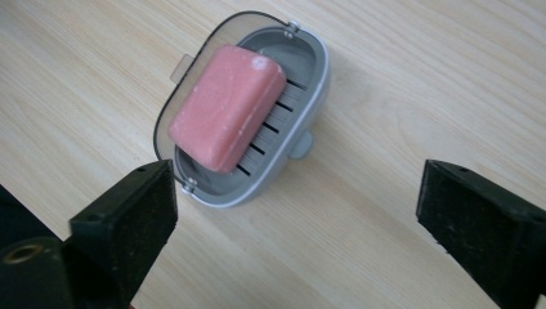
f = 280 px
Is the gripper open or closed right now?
The gripper is open, with a wide gap between its two fingers.

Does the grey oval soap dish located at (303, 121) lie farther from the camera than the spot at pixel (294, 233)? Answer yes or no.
No

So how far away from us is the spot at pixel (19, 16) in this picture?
Roughly 0.262 meters

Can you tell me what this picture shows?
A pink bar of soap sits in a grey dish with a clear, tinted lid on a light wood-look surface, with dark gripper fingers at the lower left and right.

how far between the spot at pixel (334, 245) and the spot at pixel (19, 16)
Roughly 0.352 meters

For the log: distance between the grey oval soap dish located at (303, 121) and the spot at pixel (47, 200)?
Roughly 0.241 meters

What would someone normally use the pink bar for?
It looks like a bar of soap, which is normally used for washing hands or the body.

